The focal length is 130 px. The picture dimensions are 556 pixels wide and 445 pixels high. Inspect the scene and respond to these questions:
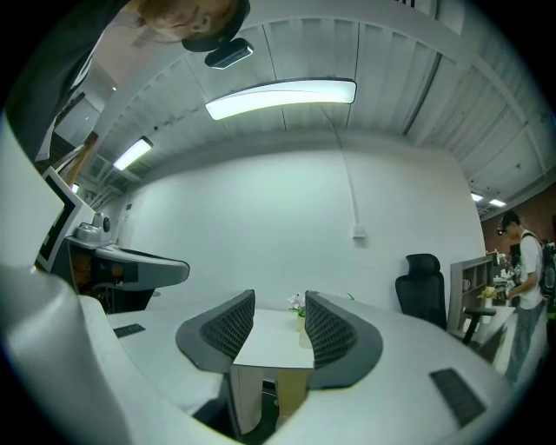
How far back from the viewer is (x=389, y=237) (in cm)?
79.2

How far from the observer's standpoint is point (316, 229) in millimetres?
910

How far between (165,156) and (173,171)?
1.286ft

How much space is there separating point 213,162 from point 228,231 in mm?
882

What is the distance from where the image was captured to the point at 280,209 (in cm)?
100.2

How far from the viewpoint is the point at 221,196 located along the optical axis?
3.745ft

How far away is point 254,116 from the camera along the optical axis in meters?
1.11

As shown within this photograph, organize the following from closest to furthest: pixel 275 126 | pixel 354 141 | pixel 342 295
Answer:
pixel 342 295
pixel 354 141
pixel 275 126

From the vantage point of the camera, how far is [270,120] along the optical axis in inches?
45.64

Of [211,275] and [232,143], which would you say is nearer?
[211,275]

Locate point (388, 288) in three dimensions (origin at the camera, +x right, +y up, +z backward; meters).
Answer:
(0.758, -0.457, -0.690)

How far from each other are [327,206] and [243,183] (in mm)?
748

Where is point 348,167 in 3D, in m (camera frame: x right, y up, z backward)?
(0.612, 0.484, -1.018)

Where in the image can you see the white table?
(274, 352)

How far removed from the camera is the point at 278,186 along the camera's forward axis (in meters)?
1.07

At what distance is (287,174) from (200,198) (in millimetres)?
877

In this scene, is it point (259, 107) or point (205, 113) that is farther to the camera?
point (205, 113)

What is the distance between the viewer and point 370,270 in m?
0.76

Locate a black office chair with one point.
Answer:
[422,282]
